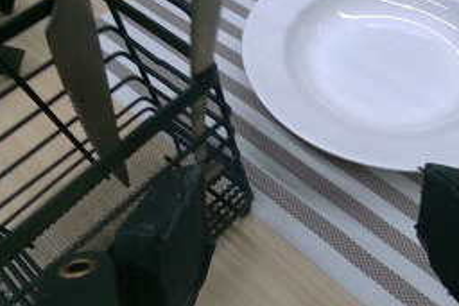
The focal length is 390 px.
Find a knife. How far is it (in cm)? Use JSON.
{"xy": [72, 34], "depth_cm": 15.7}
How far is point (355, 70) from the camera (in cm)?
28.9
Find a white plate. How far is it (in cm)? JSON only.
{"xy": [402, 61], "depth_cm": 29.2}
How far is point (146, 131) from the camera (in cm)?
11.6
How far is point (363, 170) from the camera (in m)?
0.254
